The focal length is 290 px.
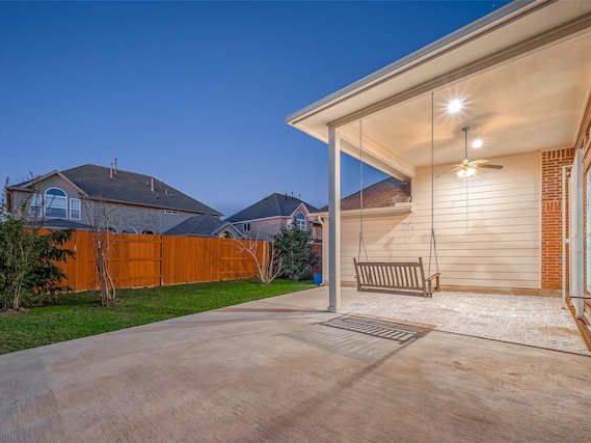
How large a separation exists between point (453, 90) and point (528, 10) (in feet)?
4.92

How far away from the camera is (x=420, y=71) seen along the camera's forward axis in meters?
3.62

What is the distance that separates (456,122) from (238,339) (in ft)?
17.3

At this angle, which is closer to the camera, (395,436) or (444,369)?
(395,436)

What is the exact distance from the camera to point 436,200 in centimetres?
796

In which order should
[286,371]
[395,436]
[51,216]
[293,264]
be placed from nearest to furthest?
[395,436] < [286,371] < [293,264] < [51,216]

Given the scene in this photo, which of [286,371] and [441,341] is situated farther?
[441,341]

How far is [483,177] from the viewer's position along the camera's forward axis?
24.1ft

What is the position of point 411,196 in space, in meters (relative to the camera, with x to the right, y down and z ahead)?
(3.36, -0.72, 8.28)

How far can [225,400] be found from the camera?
2.04 m

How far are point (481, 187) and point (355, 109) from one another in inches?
189

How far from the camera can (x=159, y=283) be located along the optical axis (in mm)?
8726

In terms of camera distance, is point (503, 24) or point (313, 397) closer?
point (313, 397)

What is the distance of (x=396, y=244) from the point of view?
8.44 metres

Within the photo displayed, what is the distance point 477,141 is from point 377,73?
376 centimetres

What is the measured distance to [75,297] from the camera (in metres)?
6.56

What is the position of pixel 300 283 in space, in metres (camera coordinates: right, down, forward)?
(0.17, 2.14, 9.79)

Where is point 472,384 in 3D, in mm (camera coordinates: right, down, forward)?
(1405, 1298, 2285)

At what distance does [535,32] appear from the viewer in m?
2.97

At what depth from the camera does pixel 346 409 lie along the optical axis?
1.92m

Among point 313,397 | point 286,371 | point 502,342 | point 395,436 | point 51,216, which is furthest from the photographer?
point 51,216

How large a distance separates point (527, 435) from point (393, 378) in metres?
0.92

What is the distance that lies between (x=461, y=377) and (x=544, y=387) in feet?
1.85
